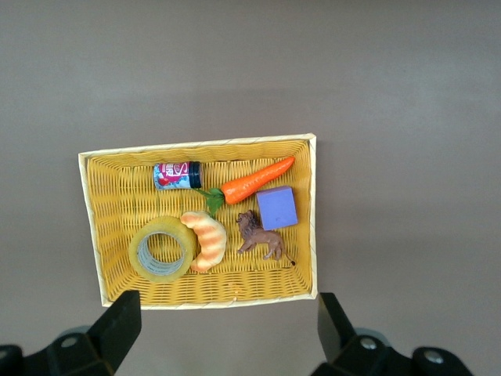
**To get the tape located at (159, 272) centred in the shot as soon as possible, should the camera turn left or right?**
left

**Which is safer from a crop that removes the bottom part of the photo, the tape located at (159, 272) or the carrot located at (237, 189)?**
the carrot

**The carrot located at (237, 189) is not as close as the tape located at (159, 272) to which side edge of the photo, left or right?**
left

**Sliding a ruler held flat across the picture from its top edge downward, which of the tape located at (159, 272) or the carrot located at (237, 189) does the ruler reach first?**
the carrot

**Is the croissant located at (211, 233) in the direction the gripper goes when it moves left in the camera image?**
yes

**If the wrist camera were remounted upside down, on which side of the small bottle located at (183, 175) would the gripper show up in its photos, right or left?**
left

